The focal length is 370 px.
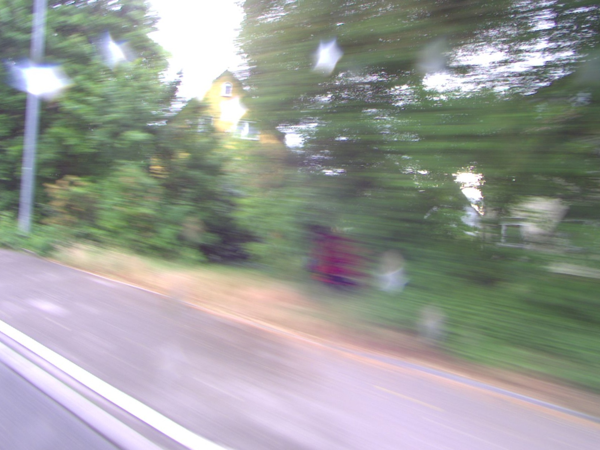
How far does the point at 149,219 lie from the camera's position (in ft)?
32.8

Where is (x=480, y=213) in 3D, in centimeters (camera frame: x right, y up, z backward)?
(188, 12, -383)

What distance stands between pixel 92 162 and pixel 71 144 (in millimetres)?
1016

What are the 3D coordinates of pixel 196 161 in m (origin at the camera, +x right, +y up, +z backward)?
(-3.19, 1.88, -11.54)

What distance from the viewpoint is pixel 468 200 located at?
155 inches

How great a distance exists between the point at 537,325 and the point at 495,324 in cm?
81

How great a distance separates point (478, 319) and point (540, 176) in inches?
63.3

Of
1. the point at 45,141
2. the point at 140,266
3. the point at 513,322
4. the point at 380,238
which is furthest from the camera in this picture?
the point at 45,141

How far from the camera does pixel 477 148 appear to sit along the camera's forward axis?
3.69 meters

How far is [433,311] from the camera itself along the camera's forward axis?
436 cm

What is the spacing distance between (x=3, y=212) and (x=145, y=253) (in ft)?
19.1

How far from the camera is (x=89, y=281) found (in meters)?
6.66

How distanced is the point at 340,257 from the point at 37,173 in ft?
28.1

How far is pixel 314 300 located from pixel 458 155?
4037mm

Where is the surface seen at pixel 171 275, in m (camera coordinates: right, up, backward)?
(-2.42, -0.92, -7.02)

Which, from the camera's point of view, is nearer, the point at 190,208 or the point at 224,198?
the point at 190,208

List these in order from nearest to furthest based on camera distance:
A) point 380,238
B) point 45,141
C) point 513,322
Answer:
point 513,322 < point 380,238 < point 45,141

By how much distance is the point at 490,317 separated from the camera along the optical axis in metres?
4.11

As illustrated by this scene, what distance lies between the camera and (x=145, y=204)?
9.16 metres

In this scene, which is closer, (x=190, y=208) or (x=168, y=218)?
(x=168, y=218)

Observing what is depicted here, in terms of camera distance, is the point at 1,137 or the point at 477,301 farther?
the point at 1,137

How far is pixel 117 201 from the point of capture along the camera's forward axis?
9.65 m

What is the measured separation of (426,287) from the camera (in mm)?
4658
